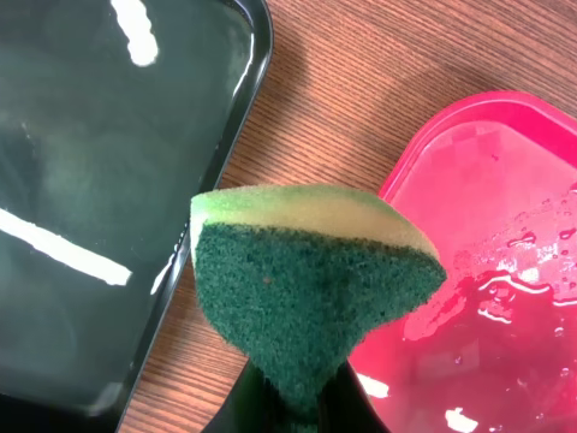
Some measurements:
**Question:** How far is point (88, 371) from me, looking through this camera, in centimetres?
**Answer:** approximately 23.8 centimetres

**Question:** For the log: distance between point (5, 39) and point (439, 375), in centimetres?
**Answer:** approximately 29.9 centimetres

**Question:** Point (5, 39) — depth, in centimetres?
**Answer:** approximately 17.7 centimetres

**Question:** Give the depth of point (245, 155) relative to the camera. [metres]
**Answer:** approximately 0.201 metres

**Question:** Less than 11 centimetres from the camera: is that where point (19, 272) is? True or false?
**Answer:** false

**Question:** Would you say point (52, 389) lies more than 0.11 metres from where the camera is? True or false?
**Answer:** true

